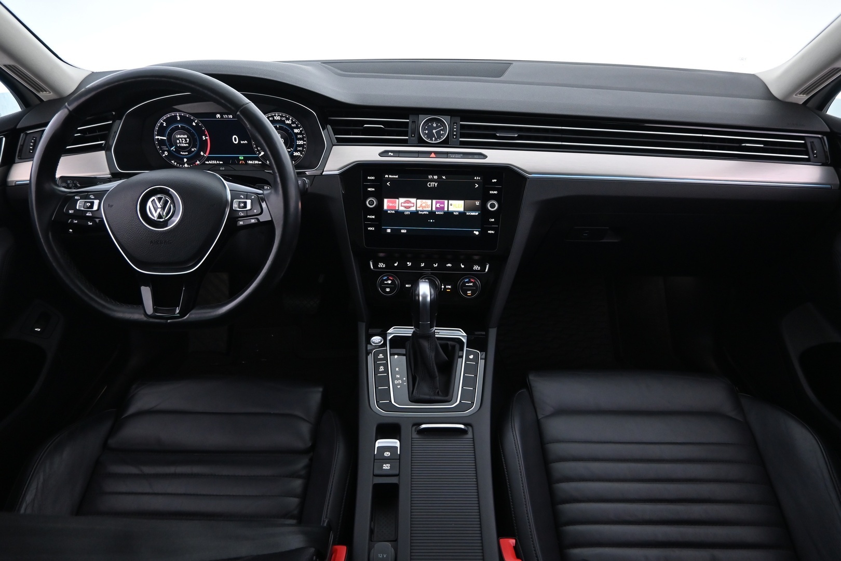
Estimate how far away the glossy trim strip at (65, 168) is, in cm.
92.2
